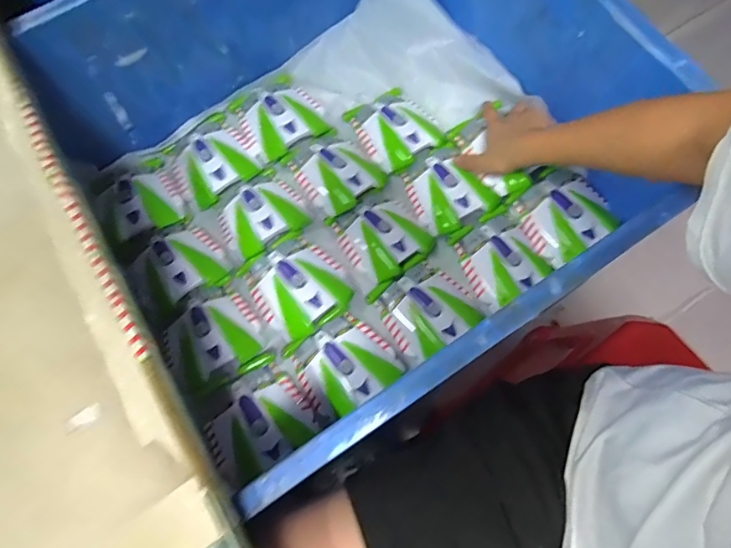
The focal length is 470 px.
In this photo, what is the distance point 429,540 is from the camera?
0.369 m

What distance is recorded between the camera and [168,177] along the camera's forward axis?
0.632 m

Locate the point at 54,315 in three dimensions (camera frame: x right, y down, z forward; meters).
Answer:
(-0.198, 0.027, 0.319)

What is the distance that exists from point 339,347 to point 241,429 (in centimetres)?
13.1

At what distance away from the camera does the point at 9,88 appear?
15.05 inches

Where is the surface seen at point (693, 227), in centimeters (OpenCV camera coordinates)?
(19.6, -2.8, 26.6)

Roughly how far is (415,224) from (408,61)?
242 millimetres

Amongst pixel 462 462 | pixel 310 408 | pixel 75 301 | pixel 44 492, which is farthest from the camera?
pixel 310 408

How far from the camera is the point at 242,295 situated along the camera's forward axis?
22.97 inches

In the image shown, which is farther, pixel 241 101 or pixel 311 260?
pixel 241 101

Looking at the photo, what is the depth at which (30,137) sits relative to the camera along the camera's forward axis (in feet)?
1.208

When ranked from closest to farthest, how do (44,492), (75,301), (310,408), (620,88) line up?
(44,492) → (75,301) → (620,88) → (310,408)

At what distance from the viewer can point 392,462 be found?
392mm

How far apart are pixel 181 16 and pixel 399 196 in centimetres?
41.9

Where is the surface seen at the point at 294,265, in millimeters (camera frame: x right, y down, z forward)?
(-81, -10, 561)

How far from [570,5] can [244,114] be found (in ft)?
1.363

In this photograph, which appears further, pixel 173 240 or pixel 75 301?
pixel 173 240

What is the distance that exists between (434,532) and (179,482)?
0.204 m

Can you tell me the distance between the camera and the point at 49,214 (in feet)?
1.131

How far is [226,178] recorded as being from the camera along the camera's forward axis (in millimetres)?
612

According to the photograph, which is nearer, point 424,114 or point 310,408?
point 310,408

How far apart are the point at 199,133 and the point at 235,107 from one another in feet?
0.194

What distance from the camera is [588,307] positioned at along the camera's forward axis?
3.671 feet
